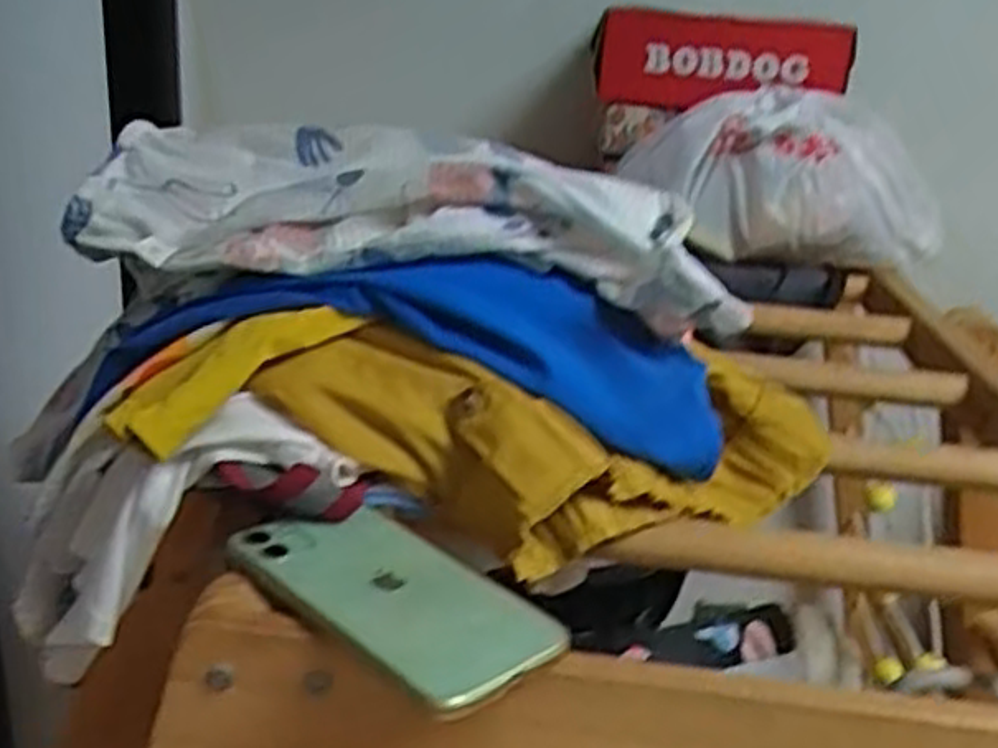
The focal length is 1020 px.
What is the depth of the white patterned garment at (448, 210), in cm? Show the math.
Edges: (62, 235), (721, 284)
True span across the view ≈ 37.7 cm
Apparent span = sqrt((721 - 62)^2 + (284 - 235)^2) = 661 px
Distance from the camera = focal length * true span / apparent span = 1020 * 37.7 / 661 = 58.2 cm
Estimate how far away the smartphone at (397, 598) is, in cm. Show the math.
Edges: (228, 540), (567, 650)
True span across the view ≈ 15.3 cm
Apparent span = sqrt((567 - 228)^2 + (650 - 540)^2) = 356 px
Distance from the camera = focal length * true span / apparent span = 1020 * 15.3 / 356 = 43.8 cm
